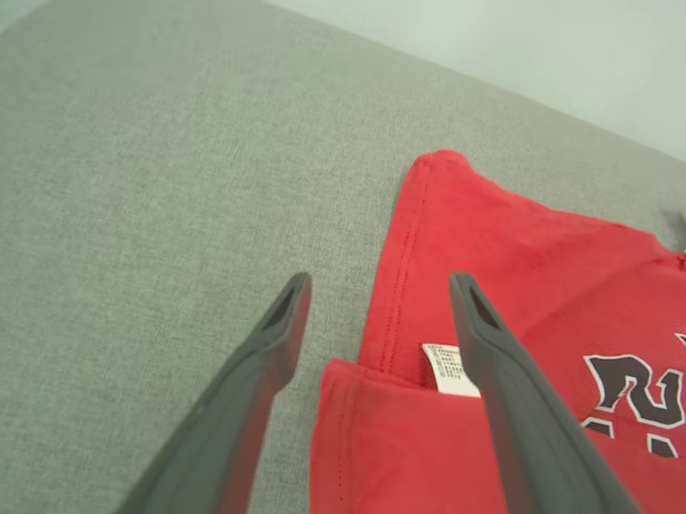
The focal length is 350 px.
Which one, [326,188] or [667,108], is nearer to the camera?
[326,188]

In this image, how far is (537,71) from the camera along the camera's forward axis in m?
0.48

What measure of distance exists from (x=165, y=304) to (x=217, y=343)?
3.2cm

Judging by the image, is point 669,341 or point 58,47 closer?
point 669,341

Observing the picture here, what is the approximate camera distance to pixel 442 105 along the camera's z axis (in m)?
0.30

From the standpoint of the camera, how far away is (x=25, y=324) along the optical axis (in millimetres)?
165

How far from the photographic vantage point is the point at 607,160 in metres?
0.32

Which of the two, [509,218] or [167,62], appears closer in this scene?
[509,218]

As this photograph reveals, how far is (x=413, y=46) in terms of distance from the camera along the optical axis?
489 mm

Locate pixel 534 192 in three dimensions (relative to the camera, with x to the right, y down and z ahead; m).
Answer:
(0.151, -0.051, 0.259)

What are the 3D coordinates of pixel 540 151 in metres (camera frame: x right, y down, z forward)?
(0.178, -0.095, 0.293)

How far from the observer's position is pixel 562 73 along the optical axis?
47.2 cm

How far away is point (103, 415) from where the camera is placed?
6.12 inches

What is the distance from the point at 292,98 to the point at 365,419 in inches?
8.88

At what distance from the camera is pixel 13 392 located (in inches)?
6.05

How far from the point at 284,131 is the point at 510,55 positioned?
1.369 feet

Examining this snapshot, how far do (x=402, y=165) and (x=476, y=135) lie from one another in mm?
90

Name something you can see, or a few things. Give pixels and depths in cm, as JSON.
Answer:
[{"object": "folded hem", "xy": [377, 442], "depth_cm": 14.3}]
